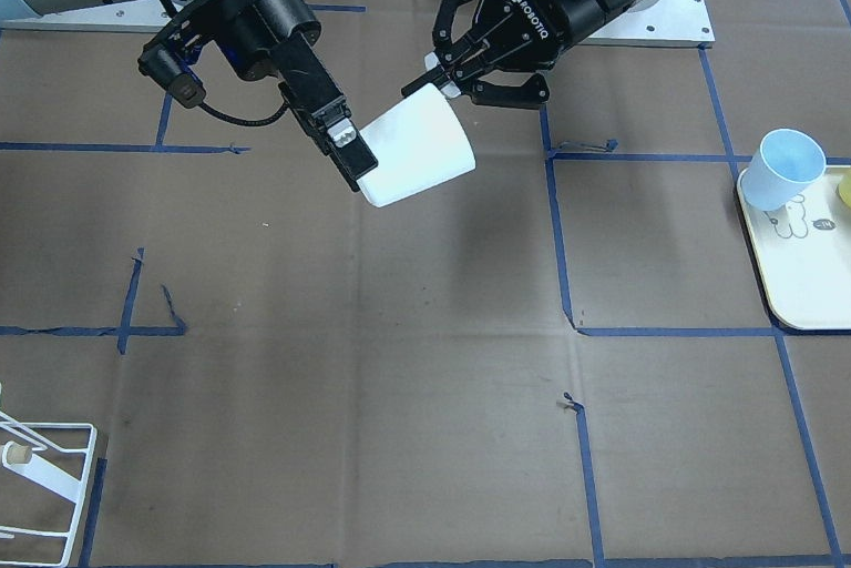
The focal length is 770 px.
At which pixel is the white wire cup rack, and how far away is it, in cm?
(32, 511), 74.6 cm
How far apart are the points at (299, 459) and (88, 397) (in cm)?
23.2
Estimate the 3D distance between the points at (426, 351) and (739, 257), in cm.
39.5
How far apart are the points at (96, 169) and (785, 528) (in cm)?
86.1
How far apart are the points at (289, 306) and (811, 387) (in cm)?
58.1
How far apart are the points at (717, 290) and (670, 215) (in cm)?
10.6
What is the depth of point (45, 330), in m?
0.835
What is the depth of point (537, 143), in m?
0.993
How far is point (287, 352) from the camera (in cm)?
83.8
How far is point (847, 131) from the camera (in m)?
1.028
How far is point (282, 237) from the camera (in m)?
0.906
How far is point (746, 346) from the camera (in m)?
0.867
